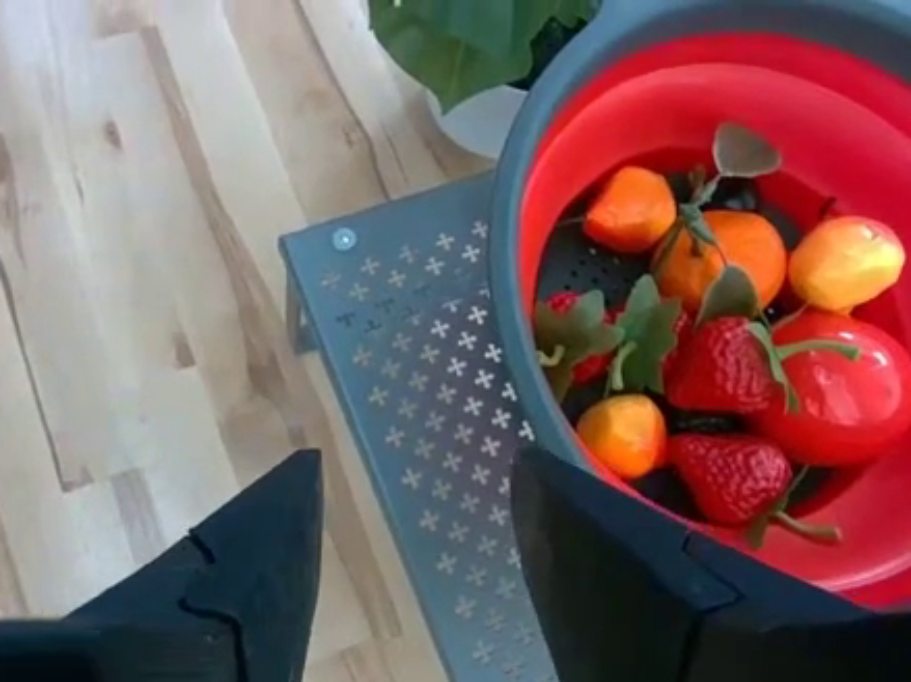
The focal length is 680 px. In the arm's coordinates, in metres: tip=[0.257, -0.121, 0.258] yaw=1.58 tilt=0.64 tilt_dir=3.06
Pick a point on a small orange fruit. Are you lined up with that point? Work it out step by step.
Small orange fruit: at (631, 210)
Spot straight below the gripper: (355, 540)
Offset right in the image: about 0.091 m
Offset up in the image: about 0.110 m
Image right, in the arm's axes = (cos(yaw), sin(yaw)) = (cos(1.58), sin(1.58)) = (-0.009, 1.000)
Image up, in the arm's axes = (-sin(yaw), cos(yaw)) = (-1.000, -0.009)
Move = offset right * image right + offset up * image up = 0.091 * (-0.009, 1.000) + 0.110 * (-1.000, -0.009) = (-0.111, 0.090) m
Target = tip + move = (0.257, -0.121) + (-0.111, 0.090) = (0.146, -0.031) m
Distance to move = sqrt((-0.111)^2 + 0.090^2) = 0.143 m
Lined up (within 0.02 m)? 0.143 >= 0.02, so no
